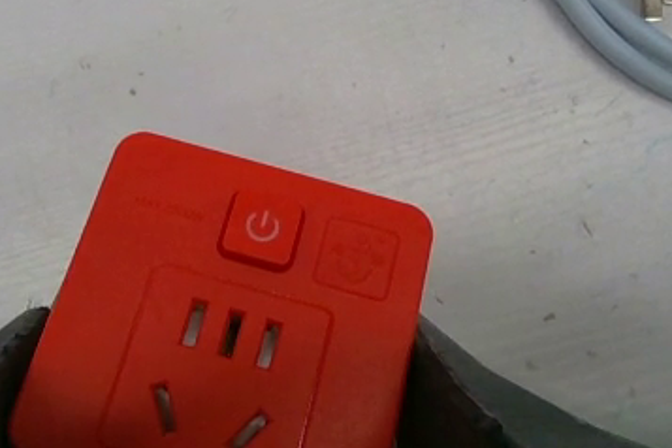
**Question:** Looking at the red button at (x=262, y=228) and the red square plug adapter, which would be longer if you measured them in real life?
**Answer:** red square plug adapter

**Question:** Work out the camera-relative left/right, up/down and forward/back move that takes the red button at (x=262, y=228) to the spot where the red square plug adapter at (x=224, y=354) is. [cm] Count right and down and forward as positive.
**Answer:** -0.6, +2.0, -0.2

